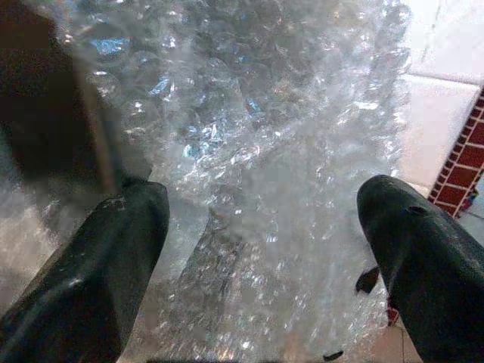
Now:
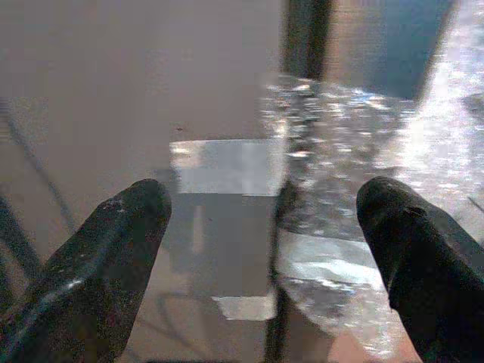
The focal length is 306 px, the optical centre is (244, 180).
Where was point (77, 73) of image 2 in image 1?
out of view
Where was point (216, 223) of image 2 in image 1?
out of view
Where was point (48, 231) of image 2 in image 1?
out of view
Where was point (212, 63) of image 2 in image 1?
out of view
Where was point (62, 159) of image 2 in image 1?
out of view
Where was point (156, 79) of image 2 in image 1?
out of view
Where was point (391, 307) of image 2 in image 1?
on the gripper
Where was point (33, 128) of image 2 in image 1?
out of view
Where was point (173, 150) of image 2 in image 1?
out of view
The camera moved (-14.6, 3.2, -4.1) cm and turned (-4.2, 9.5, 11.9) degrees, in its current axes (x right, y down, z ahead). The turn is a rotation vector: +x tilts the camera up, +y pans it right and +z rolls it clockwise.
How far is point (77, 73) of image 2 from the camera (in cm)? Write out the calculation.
In image 1: out of view, so can't triangulate
Estimated depth ~ 14.4 cm
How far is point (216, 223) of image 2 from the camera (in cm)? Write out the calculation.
In image 1: out of view, so can't triangulate
Estimated depth ~ 19.4 cm
